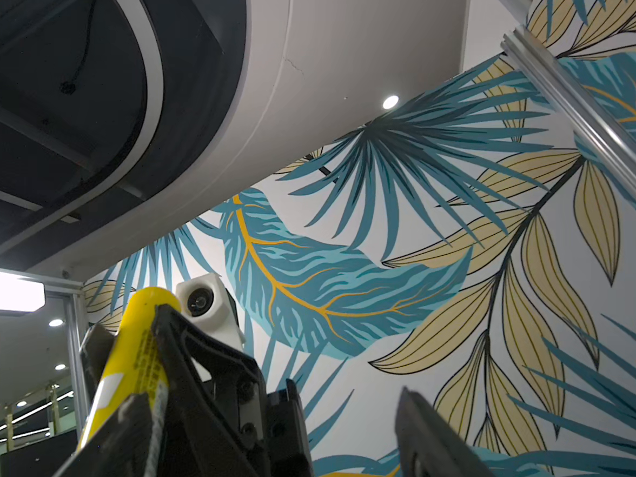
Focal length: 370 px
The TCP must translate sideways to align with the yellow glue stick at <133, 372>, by 4.8 cm left.
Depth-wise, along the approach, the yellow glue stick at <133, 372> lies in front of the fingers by 2.5 cm.
